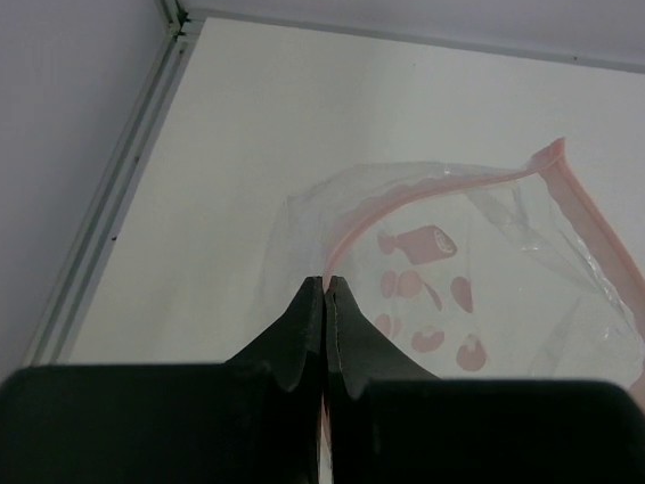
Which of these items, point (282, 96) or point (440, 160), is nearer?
point (440, 160)

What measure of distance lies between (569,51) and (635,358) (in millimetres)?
441

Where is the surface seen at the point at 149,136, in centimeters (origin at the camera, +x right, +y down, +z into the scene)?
(-23.4, -14.4, 59.7)

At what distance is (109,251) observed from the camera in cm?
53.0

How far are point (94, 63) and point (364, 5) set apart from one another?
379 mm

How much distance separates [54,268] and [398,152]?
0.45 metres

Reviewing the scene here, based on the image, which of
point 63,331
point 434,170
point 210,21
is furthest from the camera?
point 210,21

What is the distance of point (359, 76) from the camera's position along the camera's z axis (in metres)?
0.62

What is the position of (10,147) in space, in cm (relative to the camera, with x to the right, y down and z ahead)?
(-31.8, -9.7, 44.8)

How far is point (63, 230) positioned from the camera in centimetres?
54.3

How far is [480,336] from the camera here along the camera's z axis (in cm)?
46.4

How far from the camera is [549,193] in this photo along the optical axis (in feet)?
1.80

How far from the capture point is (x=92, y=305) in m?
0.50

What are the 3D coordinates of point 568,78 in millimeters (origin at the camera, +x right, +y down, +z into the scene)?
(349, -233, 621)

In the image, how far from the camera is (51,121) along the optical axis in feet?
1.63

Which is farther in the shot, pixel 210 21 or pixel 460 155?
pixel 210 21

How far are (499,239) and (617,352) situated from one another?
165 millimetres

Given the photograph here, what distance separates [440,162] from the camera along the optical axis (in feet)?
1.86

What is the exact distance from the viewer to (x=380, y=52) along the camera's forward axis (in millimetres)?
643

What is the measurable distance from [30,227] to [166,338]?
0.654 feet

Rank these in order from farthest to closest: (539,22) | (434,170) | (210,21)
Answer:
(210,21), (539,22), (434,170)

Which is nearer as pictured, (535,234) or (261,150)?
(535,234)

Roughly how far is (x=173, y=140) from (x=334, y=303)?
20.94 inches
